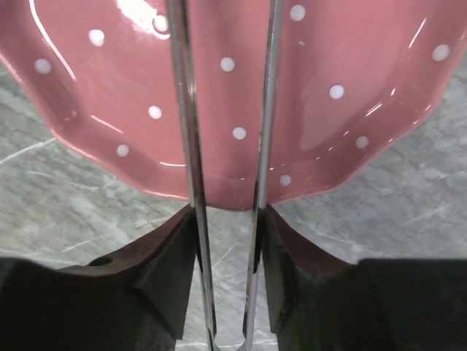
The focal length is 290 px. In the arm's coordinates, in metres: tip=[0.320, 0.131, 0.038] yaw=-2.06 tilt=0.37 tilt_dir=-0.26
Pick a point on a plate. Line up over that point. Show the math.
Plate: pixel (368, 65)
Spot straight below the gripper: (229, 205)
Offset right in the image ≈ 0.060 m
Offset up in the image ≈ 0.070 m
Image right, in the arm's axes = (cos(yaw), sin(yaw)) = (cos(-2.06), sin(-2.06)) = (-0.470, -0.883)
Image up, in the arm's axes = (-sin(yaw), cos(yaw)) = (0.883, -0.470)
Move = offset right × image right + offset up × image up = 0.060 × (-0.470, -0.883) + 0.070 × (0.883, -0.470) = (0.034, -0.086) m
New position = tip + move = (0.320, 0.131) + (0.034, -0.086) = (0.354, 0.045) m
Length of the move = √(0.034² + (-0.086)²) = 0.092 m
Already lined up (within 0.02 m)? 0.092 ≥ 0.02, so no
